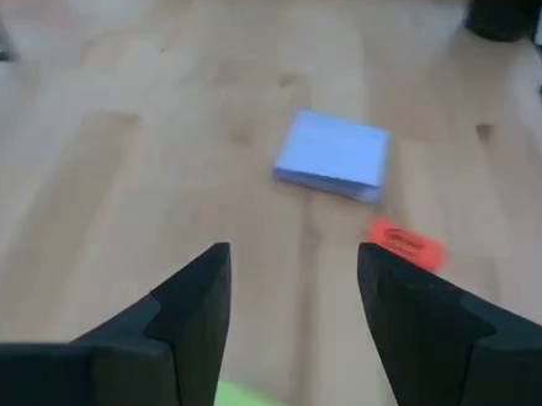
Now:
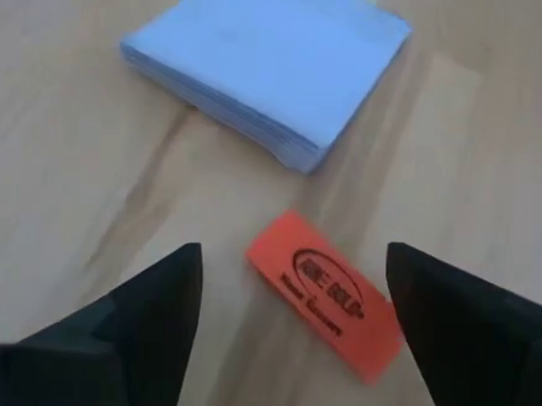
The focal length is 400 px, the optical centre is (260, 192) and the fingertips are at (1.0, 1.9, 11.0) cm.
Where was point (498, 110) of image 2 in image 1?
[437, 156]
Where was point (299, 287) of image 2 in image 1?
[393, 244]
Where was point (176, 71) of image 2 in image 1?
[303, 173]
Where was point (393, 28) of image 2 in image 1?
[380, 133]
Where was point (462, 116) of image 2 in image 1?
[424, 162]
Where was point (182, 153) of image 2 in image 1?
[316, 208]
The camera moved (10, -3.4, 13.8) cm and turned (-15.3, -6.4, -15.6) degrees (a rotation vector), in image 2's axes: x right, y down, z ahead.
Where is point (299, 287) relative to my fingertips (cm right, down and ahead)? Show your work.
Match in image 1: (393, 244)
Lens distortion: small
With the camera's turn undone = (393, 244) rotated by (15.3, 6.4, 15.6) degrees = (437, 179)
Shift in x = 437 - 299 = 138 px
Pixels from centre = 437 - 260 = 177 px
Depth = (focal length * move right - pixels from centre * move ahead) / shift = (400 * 10 - 177 * 13.8) / 138 = (4000 - 2442.6) / 138 = 1557.4 / 138 = 11.3 cm
Right of the camera = (x - centre x) * depth / focal length = (299 - 260) * 11.3 / 400 = 1.1 cm
Down from the camera = (y - centre y) * depth / focal length = (287 - 192) * 11.3 / 400 = 2.7 cm
Offset = (right, down, depth) - fingertips = (1.1, 2.7, 11.3) - (1.0, 1.9, 11.0) = (0.1, 0.8, 0.3) cm
Would closing now pinch that exact spot? yes
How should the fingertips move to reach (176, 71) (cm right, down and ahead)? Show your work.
Match in image 1: (303, 173)
Lens distortion: small
With the camera's turn undone = (303, 173) rotated by (15.3, 6.4, 15.6) degrees = (371, 81)
Shift in x = 371 - 176 = 195 px
Pixels from centre = 371 - 260 = 111 px
Depth = (focal length * move right - pixels from centre * move ahead) / shift = (400 * 10 - 111 * 13.8) / 195 = (4000 - 1531.8) / 195 = 2468.2 / 195 = 12.7 cm
Right of the camera = (x - centre x) * depth / focal length = (176 - 260) * 12.7 / 400 = -2.7 cm
Down from the camera = (y - centre y) * depth / focal length = (71 - 192) * 12.7 / 400 = -3.8 cm
Offset = (right, down, depth) - fingertips = (-2.7, -3.8, 12.7) - (1.0, 1.9, 11.0) = (-3.7, -5.7, 1.7) cm
Would closing now pinch that exact spot? no
